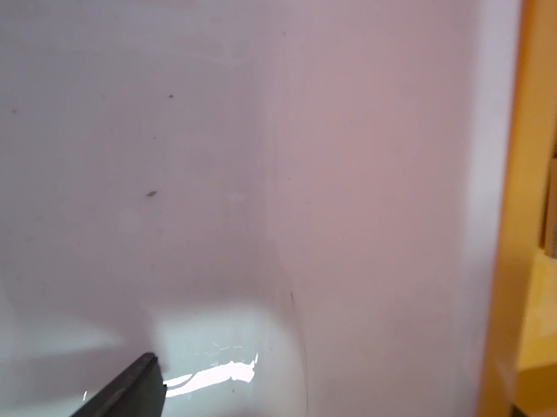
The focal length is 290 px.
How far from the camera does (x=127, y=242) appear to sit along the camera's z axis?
3.81 inches

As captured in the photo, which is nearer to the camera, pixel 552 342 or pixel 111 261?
pixel 111 261

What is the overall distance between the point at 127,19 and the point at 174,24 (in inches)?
0.49

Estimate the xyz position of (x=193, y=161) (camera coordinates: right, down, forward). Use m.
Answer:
(-0.028, -0.014, 0.097)

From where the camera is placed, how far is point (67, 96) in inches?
3.41

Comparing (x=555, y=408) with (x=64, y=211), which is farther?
(x=555, y=408)

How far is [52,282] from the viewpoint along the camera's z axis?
0.094m

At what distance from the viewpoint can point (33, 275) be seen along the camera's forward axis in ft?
0.304

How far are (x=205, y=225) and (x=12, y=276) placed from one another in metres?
0.055

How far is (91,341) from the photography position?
9.9 cm

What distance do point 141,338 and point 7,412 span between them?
42mm

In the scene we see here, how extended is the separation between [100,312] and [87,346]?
0.44 inches

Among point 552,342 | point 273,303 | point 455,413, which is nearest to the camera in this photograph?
point 455,413

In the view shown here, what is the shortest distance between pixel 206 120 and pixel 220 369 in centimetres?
8.5

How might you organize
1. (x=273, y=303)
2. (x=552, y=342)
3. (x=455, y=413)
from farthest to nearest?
(x=552, y=342) > (x=273, y=303) > (x=455, y=413)

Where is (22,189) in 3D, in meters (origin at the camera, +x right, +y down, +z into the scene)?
(-0.073, -0.005, 0.088)

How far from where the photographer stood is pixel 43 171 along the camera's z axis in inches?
3.49

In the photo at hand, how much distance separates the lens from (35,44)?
83mm

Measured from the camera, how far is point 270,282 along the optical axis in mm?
110

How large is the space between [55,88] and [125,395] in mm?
82

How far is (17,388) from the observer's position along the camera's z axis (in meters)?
0.097

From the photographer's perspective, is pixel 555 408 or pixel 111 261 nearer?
pixel 111 261

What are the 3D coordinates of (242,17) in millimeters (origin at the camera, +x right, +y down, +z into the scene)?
(-11, -58, 93)
